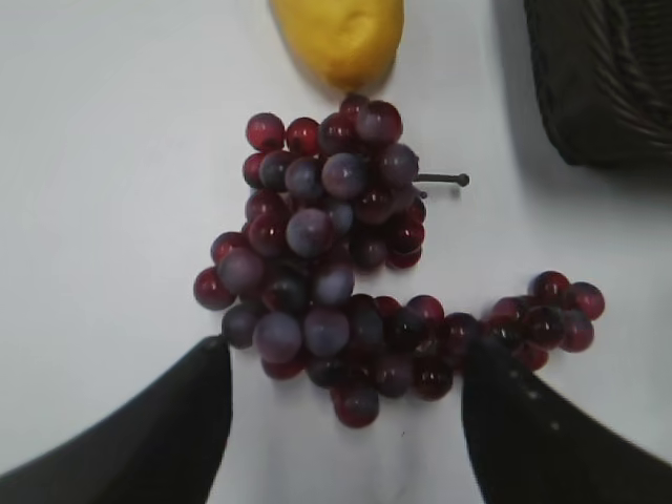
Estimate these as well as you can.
- Estimate the grape's real width, not how big it looks in the image. Give it in inches. Answer in JSON.
- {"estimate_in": 0.6}
- Please report the distance between the lens and the black basket. Give it in inches. Answer in JSON.
- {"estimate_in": 7.3}
